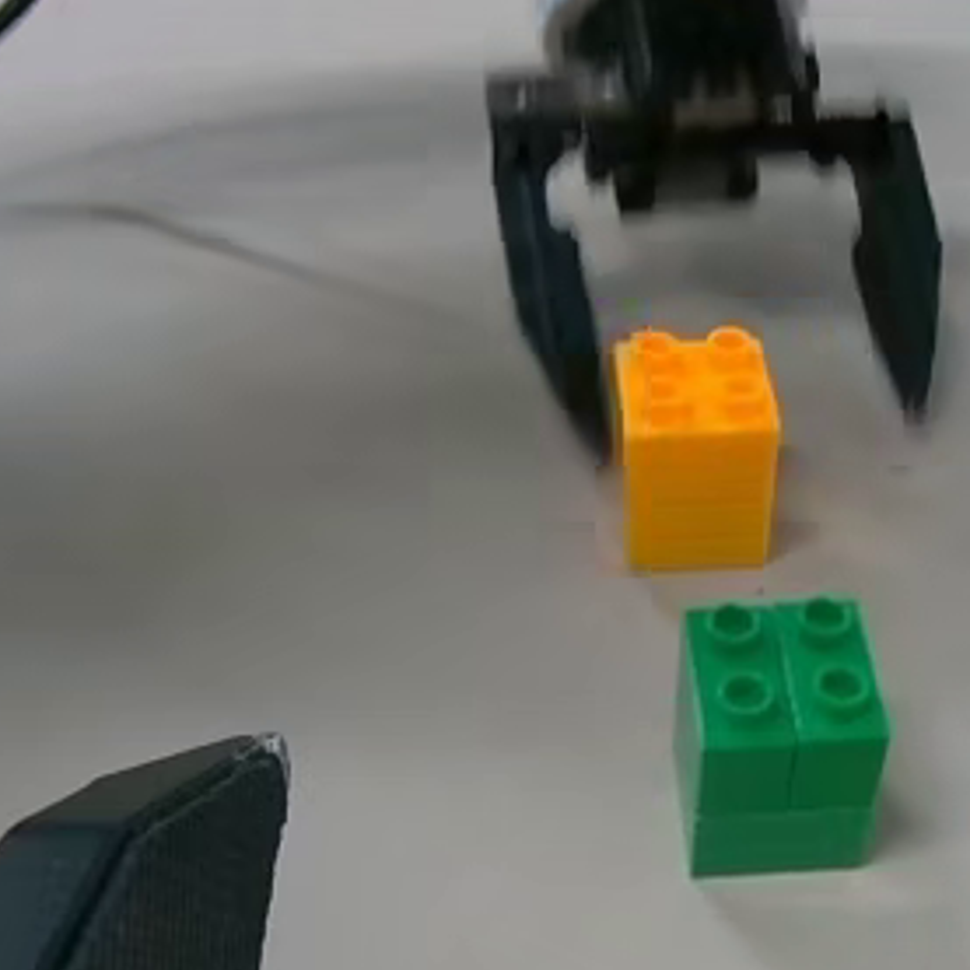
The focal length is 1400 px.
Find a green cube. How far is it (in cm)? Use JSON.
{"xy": [842, 723], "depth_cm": 21.6}
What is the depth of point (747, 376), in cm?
27.1
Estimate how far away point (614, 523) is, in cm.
29.9
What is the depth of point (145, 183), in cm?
38.6
